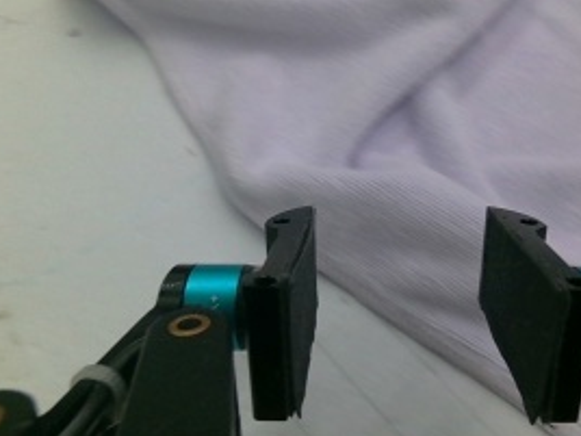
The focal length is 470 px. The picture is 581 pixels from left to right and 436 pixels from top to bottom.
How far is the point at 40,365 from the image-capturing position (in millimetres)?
155

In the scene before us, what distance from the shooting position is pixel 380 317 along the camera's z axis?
14.9 cm

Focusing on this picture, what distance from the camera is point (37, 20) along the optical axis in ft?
0.83

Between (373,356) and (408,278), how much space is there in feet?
0.10

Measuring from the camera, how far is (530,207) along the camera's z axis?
0.16 meters

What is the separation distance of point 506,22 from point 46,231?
0.22 meters

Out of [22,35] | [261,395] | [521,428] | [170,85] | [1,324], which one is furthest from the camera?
[22,35]

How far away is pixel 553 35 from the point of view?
0.695 feet

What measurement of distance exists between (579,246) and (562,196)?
0.070 ft

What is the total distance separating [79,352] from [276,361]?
0.335 ft

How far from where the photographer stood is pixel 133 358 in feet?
0.24

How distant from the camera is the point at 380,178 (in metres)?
0.18

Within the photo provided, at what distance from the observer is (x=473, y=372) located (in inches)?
5.34

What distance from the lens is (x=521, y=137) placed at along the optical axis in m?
0.18

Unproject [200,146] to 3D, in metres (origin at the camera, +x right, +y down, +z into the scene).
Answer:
(-0.035, -0.029, 0.196)

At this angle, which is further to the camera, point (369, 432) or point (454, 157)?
point (454, 157)

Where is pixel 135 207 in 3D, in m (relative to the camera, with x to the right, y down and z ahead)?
(-0.056, -0.004, 0.184)

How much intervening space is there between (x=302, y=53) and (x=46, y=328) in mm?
151

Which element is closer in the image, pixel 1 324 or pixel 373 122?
pixel 1 324

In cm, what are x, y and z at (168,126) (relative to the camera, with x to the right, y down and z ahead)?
(-5.0, -3.8, 20.4)

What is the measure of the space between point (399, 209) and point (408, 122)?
0.144ft

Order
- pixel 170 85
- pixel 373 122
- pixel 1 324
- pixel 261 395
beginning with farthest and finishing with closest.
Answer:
pixel 170 85
pixel 373 122
pixel 1 324
pixel 261 395

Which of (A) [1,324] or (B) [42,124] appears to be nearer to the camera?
(A) [1,324]
